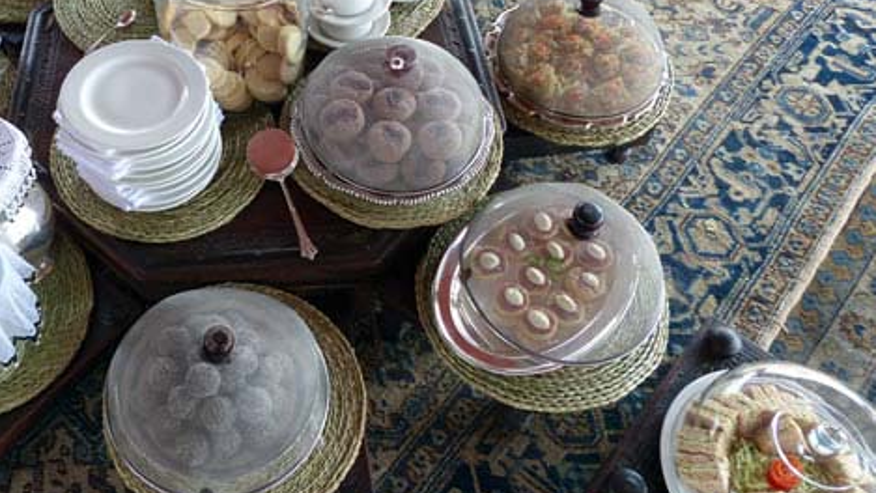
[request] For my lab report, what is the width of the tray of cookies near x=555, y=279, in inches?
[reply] 11.9 in
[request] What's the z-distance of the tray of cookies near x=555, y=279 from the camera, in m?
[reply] 1.467 m
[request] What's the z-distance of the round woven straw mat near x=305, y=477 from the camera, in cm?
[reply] 138.5 cm
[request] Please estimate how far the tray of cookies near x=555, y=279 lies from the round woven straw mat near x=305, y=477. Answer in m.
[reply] 0.421 m
